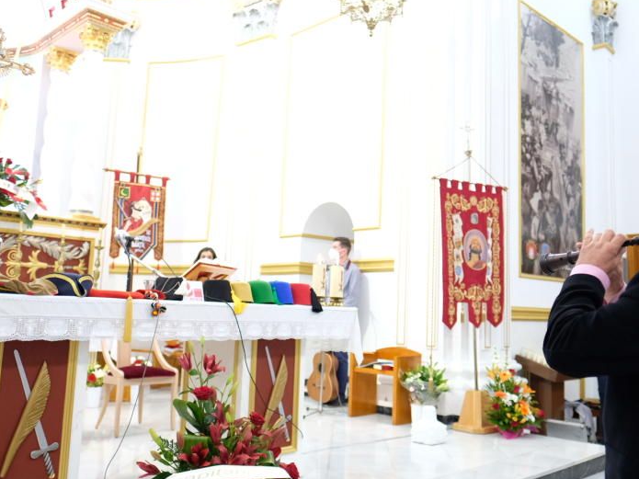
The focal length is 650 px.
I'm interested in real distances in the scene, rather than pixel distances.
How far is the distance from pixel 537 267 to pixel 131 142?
7.21 m

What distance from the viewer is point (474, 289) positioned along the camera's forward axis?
7.14m

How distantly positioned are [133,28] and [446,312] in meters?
8.07

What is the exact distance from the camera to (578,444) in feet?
19.9

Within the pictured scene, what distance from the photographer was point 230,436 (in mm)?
3583

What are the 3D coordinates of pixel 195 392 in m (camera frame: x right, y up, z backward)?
(-0.65, -0.80, -3.50)

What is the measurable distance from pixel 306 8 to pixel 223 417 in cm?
785

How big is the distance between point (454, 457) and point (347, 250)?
11.7 ft

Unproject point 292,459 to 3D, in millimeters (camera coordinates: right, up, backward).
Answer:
(-200, -1693, -5092)

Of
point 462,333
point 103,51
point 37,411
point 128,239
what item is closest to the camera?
point 37,411

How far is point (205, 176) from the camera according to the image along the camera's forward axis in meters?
11.3

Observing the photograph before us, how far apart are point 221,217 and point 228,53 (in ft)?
9.45

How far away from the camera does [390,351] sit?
752 centimetres

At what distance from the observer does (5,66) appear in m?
4.45

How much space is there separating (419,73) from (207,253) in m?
3.95

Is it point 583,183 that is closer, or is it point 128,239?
point 128,239

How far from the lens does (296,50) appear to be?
10.1 metres

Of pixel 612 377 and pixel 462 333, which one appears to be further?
pixel 462 333

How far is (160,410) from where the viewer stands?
7452 mm

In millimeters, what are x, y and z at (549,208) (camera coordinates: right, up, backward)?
(3259, 442, -9031)

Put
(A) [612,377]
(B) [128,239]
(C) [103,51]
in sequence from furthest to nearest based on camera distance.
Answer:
(C) [103,51], (B) [128,239], (A) [612,377]

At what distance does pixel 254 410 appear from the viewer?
4784mm
